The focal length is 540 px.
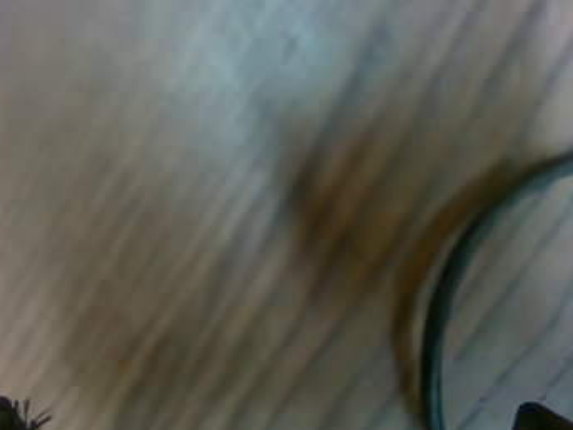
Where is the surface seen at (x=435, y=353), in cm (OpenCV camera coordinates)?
(3.6, 3.4, 13.2)

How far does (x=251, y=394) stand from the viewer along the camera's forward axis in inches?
5.42

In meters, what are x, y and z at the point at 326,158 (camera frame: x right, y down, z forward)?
(0.009, -0.013, 0.127)

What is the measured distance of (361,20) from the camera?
4.82 inches

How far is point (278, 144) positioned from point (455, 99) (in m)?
0.041

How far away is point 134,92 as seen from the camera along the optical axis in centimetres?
12.9

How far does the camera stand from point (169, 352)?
0.454 feet

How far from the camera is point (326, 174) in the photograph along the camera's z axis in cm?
12.8

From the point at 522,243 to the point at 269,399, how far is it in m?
0.072

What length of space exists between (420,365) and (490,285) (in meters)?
0.026

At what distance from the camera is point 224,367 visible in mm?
137

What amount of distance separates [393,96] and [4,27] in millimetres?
95

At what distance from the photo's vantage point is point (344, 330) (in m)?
0.133

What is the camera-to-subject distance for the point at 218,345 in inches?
5.38

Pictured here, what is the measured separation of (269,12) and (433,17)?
0.036 m

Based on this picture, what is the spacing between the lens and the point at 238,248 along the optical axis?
133 millimetres

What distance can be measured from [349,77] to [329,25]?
0.48 inches

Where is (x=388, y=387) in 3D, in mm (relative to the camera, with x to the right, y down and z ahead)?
(25, 43, 134)
